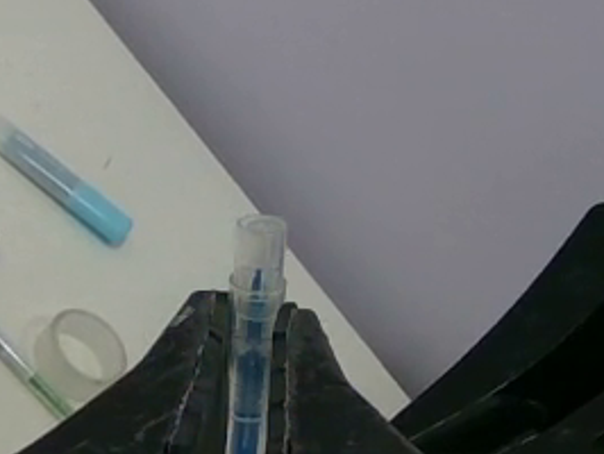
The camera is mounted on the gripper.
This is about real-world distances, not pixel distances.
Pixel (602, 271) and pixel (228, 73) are 61.4 cm apart.
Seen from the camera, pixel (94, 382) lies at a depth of 51.5 cm.
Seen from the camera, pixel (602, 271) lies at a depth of 20.0 cm.
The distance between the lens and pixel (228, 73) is 78.2 cm.
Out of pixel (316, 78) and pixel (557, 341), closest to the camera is pixel (557, 341).
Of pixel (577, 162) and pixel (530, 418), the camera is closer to pixel (530, 418).
